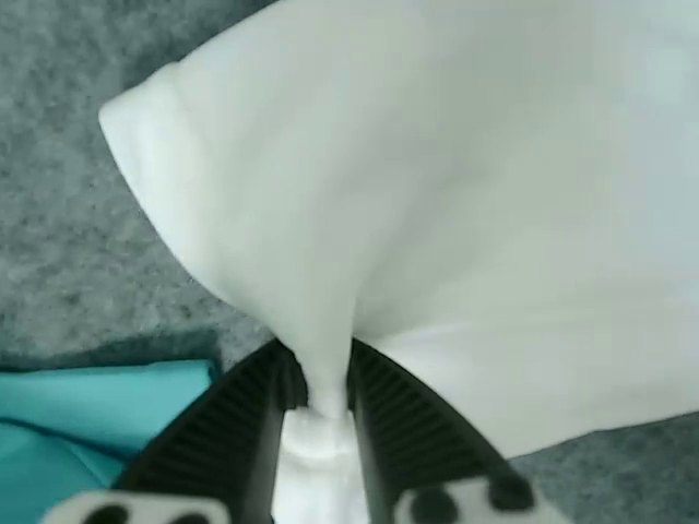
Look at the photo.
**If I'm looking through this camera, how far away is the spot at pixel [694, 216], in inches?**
Roughly 5.1 inches.

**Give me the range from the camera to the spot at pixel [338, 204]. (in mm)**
Roughly 125 millimetres from the viewpoint.

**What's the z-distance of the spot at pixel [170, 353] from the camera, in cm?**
About 14.6 centimetres from the camera.

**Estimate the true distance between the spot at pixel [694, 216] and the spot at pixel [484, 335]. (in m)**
Estimated: 0.063 metres.

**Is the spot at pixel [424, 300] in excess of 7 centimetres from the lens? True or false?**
True

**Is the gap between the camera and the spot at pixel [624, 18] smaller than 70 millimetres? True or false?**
False

